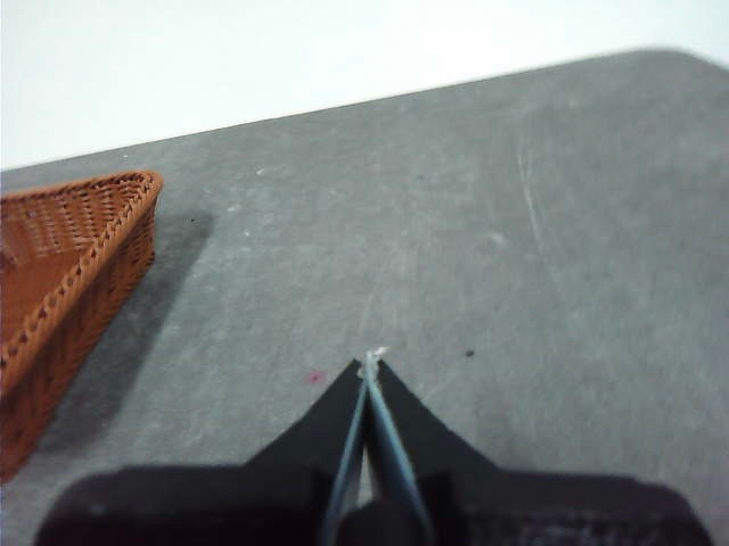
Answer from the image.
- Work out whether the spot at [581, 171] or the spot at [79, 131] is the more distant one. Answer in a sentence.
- Comparing the spot at [79, 131] and the spot at [581, 171], the more distant object is the spot at [79, 131].
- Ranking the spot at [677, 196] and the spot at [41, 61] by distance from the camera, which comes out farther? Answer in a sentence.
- When the spot at [677, 196] and the spot at [41, 61] are compared by camera distance, the farther is the spot at [41, 61].
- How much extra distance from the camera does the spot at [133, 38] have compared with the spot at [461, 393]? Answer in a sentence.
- The additional distance from the camera to the spot at [133, 38], beyond the spot at [461, 393], is 0.375 meters.
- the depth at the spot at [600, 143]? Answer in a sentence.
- The camera is separated from the spot at [600, 143] by 0.474 meters.
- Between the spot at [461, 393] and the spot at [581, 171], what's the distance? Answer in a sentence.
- The direct distance between the spot at [461, 393] and the spot at [581, 171] works out to 0.262 meters.
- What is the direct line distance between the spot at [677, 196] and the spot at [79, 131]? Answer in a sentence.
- The segment joining the spot at [677, 196] and the spot at [79, 131] has a length of 0.715 meters.
